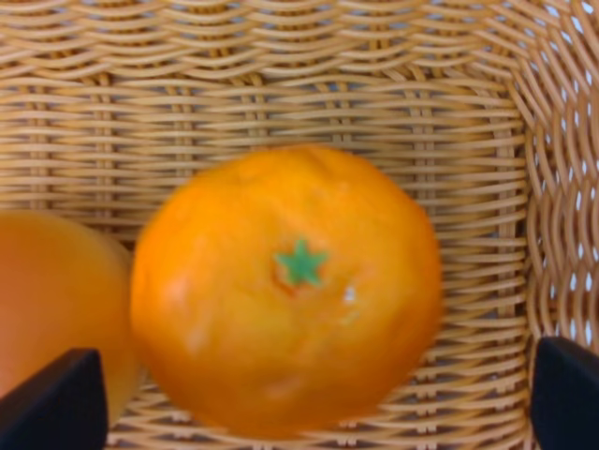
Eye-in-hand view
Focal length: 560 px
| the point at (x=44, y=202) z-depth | 19 centimetres. |
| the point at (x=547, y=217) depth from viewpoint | 18 centimetres. |
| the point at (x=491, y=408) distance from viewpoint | 19 centimetres. |
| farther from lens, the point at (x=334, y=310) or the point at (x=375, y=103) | The point at (x=375, y=103). |
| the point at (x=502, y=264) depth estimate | 19 centimetres. |
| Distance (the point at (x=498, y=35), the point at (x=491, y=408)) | 12 centimetres. |
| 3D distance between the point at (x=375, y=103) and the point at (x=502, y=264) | 7 centimetres. |
